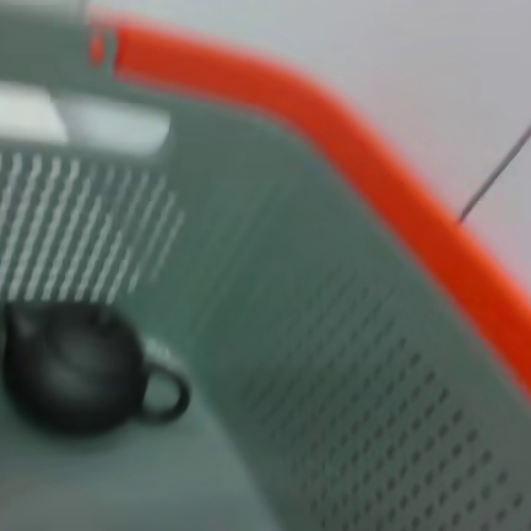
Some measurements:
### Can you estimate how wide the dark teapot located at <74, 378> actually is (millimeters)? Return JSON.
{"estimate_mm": 68}

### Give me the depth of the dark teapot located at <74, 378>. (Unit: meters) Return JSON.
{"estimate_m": 0.382}

